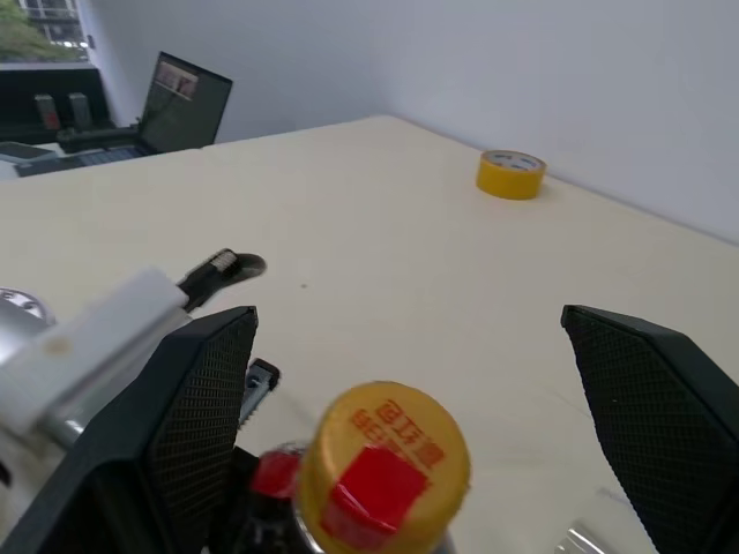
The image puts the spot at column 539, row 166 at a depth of 0.60 meters.
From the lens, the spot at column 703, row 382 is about 0.07 meters away.
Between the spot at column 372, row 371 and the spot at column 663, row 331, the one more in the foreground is the spot at column 663, row 331.
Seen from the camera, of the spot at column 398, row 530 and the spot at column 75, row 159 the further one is the spot at column 75, row 159.
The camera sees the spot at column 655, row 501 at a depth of 0.07 meters.
